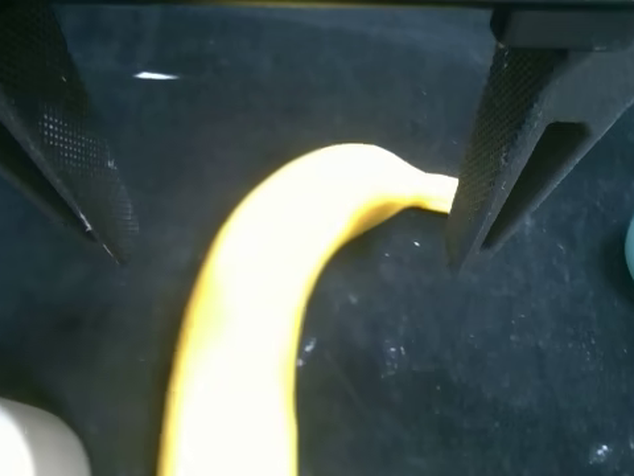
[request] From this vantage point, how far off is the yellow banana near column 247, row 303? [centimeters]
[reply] 11.5
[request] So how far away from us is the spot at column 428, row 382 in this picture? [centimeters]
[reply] 13.7
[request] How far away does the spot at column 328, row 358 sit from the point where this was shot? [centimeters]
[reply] 14.0
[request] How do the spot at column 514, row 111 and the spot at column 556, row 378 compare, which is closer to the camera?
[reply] spot at column 514, row 111
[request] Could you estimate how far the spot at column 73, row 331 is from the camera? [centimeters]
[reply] 14.1
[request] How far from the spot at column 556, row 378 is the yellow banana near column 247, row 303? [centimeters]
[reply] 10.6
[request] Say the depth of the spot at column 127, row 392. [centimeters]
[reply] 13.1
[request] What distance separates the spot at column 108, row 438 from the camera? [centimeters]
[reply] 12.4
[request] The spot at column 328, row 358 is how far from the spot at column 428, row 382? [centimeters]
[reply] 3.3
